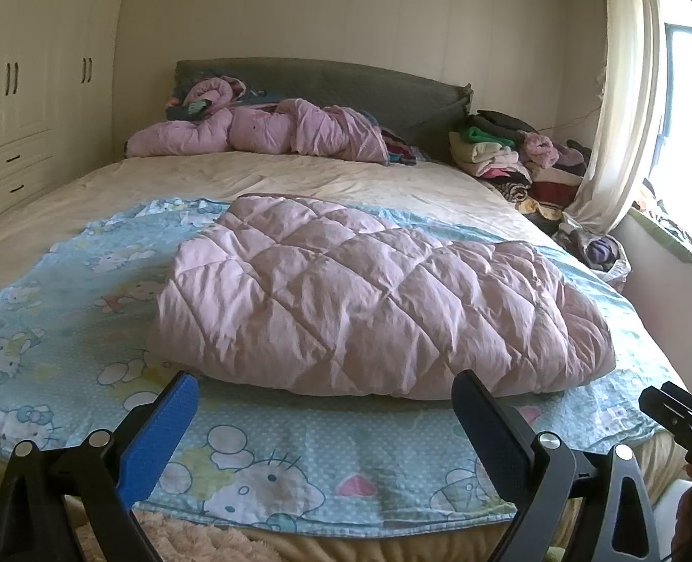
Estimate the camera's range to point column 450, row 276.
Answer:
31.4 centimetres.
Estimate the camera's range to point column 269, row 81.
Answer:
179.0 centimetres.
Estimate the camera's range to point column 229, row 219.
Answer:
37.7 centimetres.
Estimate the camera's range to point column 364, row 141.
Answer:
138.6 centimetres.
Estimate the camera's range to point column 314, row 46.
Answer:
180.9 centimetres.
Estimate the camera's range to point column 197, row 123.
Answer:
134.1 centimetres.
